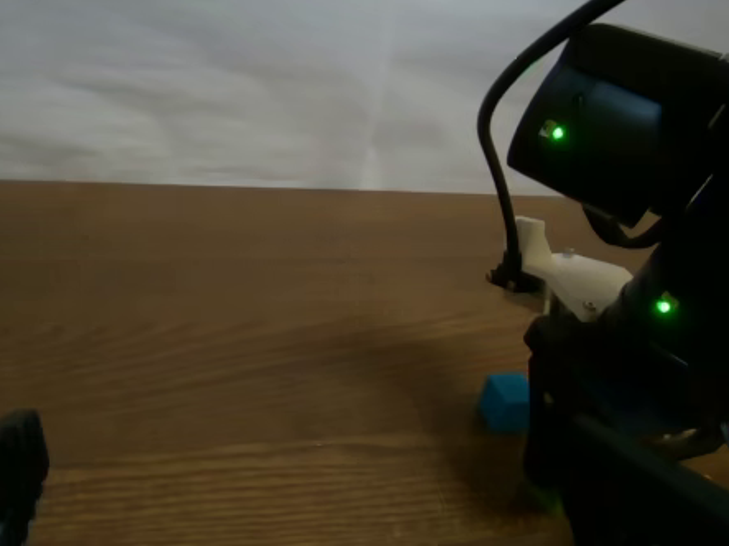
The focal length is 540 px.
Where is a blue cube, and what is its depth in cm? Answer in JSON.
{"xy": [506, 395], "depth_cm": 34.3}
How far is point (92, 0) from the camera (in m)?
0.517
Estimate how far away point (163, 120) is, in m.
0.592
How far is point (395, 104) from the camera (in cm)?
63.8
